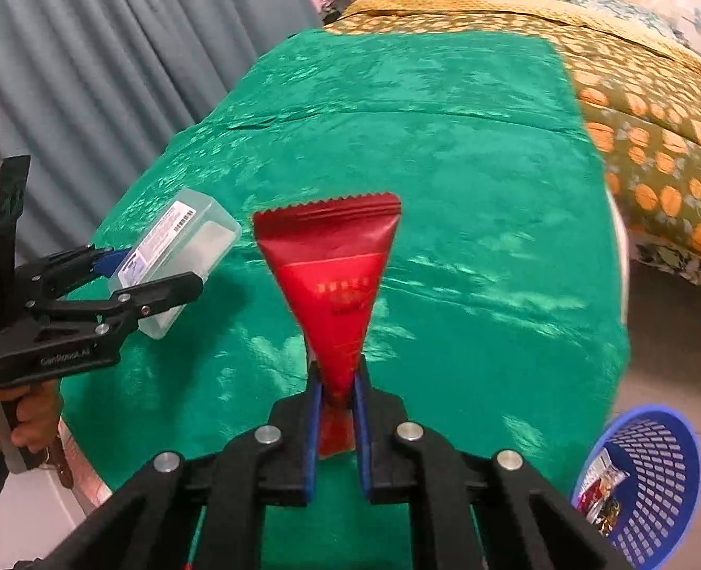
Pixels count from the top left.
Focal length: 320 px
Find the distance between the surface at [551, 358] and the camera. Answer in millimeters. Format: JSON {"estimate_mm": 147}
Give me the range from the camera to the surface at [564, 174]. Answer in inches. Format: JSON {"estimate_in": 9.0}
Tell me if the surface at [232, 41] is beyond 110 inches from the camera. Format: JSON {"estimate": false}
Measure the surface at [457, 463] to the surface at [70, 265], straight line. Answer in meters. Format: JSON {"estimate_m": 0.237}
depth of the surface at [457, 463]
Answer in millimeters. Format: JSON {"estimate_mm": 65}
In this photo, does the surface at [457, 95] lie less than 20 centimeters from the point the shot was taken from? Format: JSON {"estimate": false}
